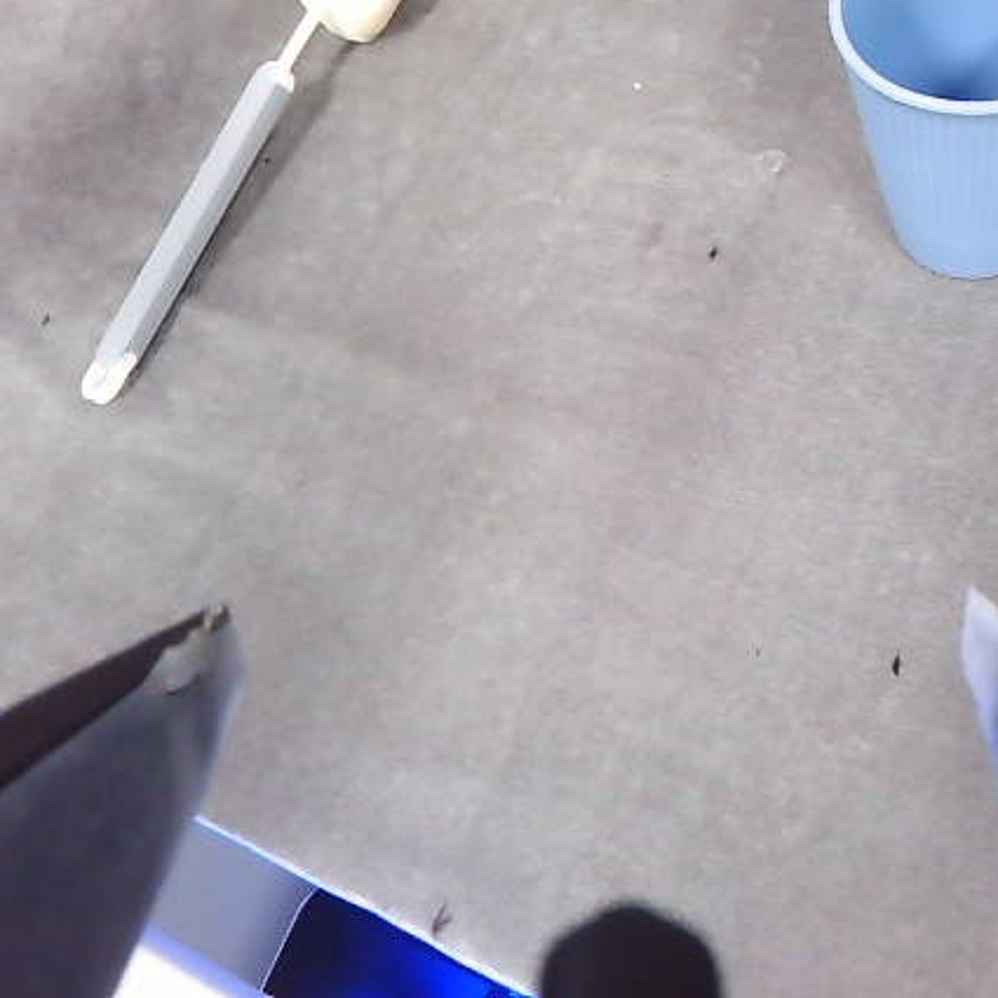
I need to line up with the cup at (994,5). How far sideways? right: 12.0 cm
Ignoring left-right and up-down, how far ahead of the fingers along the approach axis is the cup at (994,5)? 24.4 cm
